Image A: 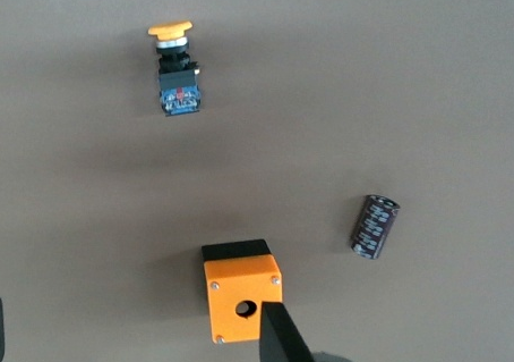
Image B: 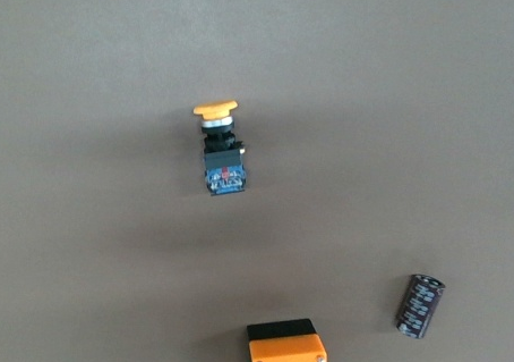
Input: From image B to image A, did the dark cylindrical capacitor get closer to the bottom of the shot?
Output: no
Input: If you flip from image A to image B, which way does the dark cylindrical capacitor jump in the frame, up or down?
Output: down
